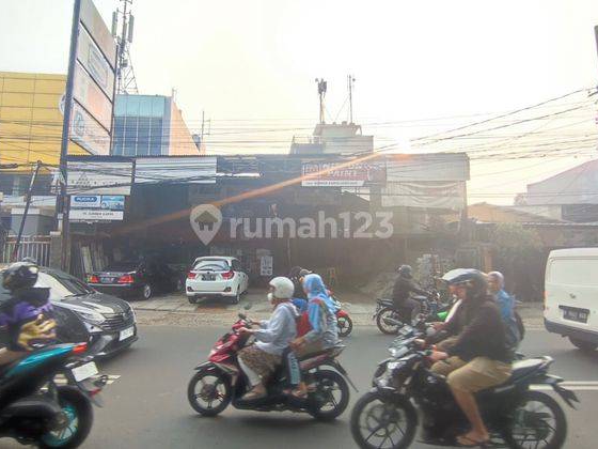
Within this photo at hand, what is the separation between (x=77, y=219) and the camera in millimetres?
17761

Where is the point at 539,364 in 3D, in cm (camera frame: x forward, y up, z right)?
(376, -116, 200)

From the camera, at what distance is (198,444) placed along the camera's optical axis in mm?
3968

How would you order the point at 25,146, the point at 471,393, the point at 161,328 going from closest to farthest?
the point at 471,393 < the point at 161,328 < the point at 25,146

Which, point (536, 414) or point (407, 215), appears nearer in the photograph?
point (536, 414)

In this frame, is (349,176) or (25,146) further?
(25,146)

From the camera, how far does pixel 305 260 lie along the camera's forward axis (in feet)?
75.1

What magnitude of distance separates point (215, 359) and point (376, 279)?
16958 mm

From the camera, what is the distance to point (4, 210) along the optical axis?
26939 mm

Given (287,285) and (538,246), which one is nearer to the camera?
(287,285)

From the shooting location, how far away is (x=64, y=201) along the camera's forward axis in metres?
16.9

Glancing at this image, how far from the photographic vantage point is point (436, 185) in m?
21.5

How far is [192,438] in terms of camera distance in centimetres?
409

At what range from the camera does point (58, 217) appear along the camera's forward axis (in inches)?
679

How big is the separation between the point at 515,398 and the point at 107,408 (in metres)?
4.08

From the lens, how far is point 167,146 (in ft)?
141

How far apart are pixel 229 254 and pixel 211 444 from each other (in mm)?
18829

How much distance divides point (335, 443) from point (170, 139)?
43.1 m

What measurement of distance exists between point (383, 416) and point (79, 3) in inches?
773

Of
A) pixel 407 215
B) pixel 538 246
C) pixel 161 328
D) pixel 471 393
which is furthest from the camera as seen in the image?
pixel 407 215

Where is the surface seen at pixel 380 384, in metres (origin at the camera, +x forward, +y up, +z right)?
(3.81, -1.35, 0.69)

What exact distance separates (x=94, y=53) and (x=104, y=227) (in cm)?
759

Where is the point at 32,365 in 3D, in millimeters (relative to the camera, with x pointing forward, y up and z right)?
(3626, -1148, -2176)
